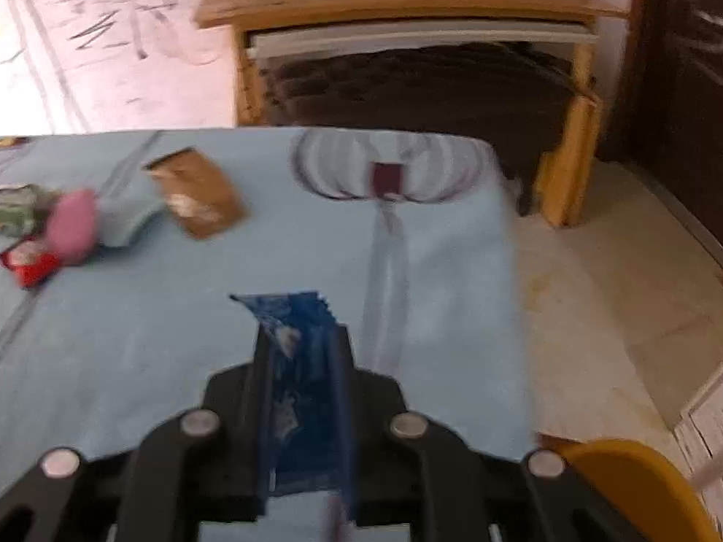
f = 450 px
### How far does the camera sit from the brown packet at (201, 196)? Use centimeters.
28.0 centimeters, roughly.

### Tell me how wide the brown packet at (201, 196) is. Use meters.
Somewhere near 0.043 meters.

